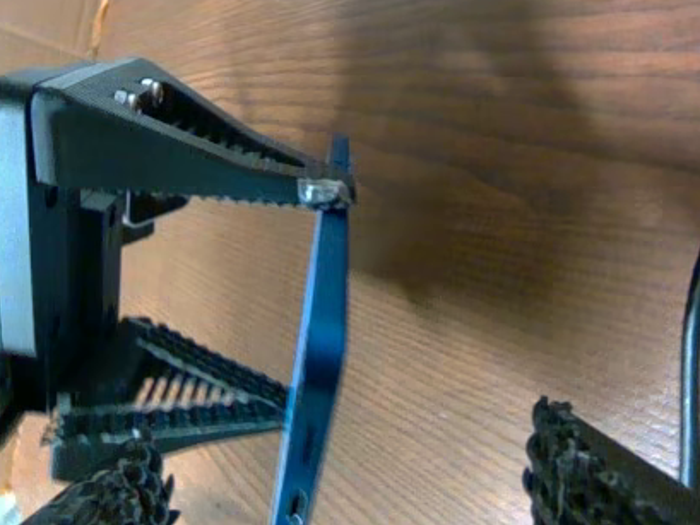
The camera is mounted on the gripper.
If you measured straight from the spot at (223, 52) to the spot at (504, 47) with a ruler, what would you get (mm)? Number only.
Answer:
262
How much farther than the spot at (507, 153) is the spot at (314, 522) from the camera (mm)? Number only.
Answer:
46
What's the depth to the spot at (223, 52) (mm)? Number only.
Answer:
418
